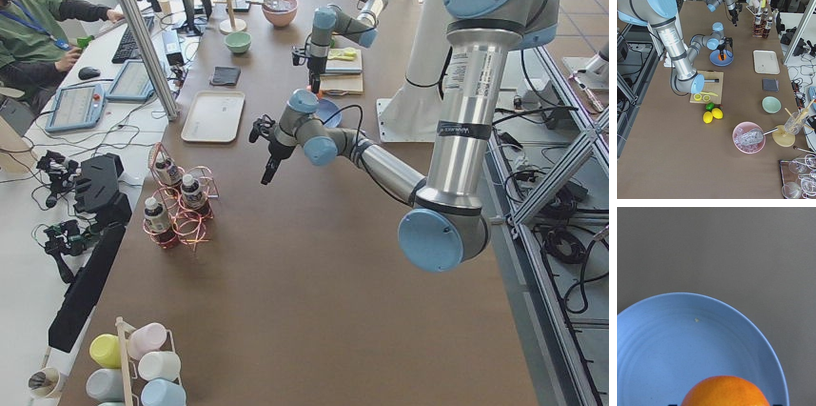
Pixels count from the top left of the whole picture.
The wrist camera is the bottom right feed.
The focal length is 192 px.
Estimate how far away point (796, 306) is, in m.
0.230
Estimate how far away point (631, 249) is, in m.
0.268
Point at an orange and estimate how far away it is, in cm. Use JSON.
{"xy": [726, 391], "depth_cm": 13.2}
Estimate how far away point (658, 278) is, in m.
0.257
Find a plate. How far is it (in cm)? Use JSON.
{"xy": [657, 348], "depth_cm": 23.9}
